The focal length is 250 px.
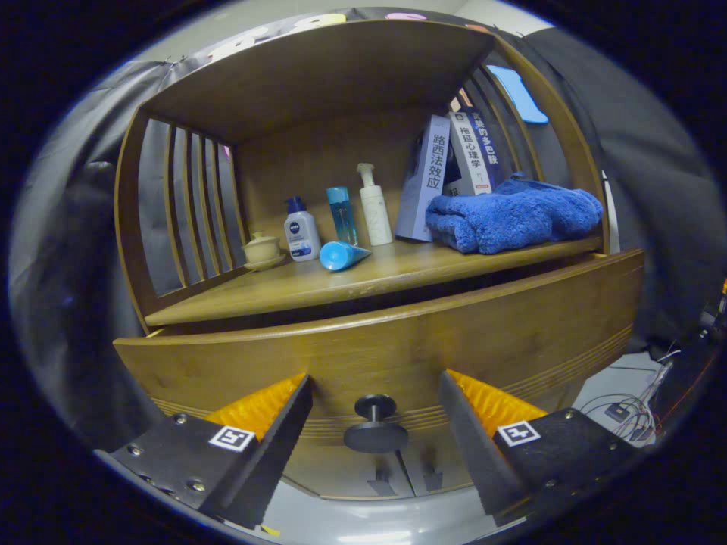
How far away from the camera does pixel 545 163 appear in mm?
510

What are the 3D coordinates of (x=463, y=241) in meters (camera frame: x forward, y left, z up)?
(0.201, -0.085, 0.031)

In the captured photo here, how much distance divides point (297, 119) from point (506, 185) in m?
0.462

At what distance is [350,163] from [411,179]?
0.518 feet

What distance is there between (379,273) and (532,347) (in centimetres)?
14.1

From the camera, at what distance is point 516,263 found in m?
0.177

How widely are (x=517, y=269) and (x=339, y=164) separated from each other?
0.453m

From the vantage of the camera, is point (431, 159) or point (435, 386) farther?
point (431, 159)

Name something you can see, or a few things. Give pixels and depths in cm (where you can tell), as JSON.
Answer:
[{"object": "countertop", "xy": [311, 281]}, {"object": "fluffy cloth towel", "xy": [511, 216], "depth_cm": 17.5}, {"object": "glazed little cup", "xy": [262, 247], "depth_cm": 43.6}, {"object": "drawer", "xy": [386, 341], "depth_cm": 14.3}]

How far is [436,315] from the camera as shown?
14.1 centimetres

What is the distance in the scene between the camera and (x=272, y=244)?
44.7 cm

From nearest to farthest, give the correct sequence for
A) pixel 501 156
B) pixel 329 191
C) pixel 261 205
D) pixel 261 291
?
pixel 261 291 → pixel 501 156 → pixel 329 191 → pixel 261 205

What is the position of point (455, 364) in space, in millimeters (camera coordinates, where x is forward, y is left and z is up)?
(145, -60, -69)

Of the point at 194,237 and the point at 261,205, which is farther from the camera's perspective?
the point at 261,205

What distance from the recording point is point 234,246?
480mm

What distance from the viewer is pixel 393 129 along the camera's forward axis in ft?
1.548

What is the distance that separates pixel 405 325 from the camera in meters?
0.142

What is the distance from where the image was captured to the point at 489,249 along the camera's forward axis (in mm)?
185
